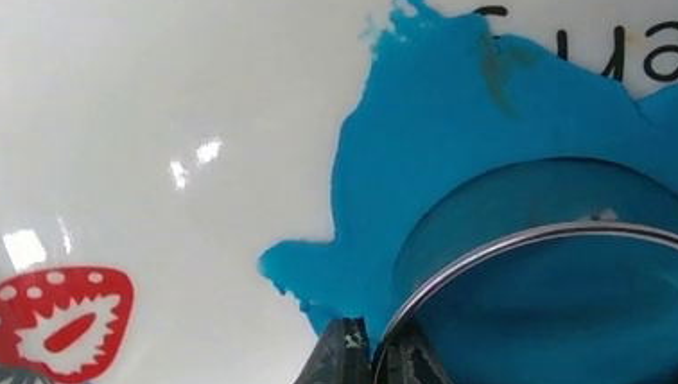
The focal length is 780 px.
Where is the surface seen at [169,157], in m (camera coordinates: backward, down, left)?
(-0.156, -0.007, 0.033)

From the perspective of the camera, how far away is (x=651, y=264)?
0.14 m

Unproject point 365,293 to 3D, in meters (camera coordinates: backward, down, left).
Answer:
(-0.163, 0.021, -0.006)

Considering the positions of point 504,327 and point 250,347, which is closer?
point 504,327

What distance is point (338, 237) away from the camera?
6.23 inches

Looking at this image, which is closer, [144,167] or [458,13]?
[458,13]

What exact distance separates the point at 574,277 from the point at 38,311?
0.383 ft

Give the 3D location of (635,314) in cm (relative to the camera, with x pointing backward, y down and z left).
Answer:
(-14.5, 2.4, -5.7)

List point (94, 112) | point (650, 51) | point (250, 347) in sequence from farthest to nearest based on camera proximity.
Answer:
point (250, 347) → point (94, 112) → point (650, 51)

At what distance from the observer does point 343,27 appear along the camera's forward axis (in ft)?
0.46

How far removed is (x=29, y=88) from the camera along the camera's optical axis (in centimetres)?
15.3

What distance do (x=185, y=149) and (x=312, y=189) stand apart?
0.085 feet

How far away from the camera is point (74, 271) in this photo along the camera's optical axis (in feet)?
0.56

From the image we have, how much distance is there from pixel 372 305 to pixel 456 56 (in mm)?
57

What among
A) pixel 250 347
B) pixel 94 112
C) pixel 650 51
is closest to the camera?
pixel 650 51

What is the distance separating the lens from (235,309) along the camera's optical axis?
0.17 meters

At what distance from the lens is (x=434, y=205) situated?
0.500 ft

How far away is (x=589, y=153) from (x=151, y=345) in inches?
4.11

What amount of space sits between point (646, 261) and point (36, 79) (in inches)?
4.73

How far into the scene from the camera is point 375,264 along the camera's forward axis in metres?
0.16

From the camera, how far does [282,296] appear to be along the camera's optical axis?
0.547 ft

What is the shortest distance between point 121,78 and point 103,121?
1.0 cm

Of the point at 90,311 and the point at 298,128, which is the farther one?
the point at 90,311
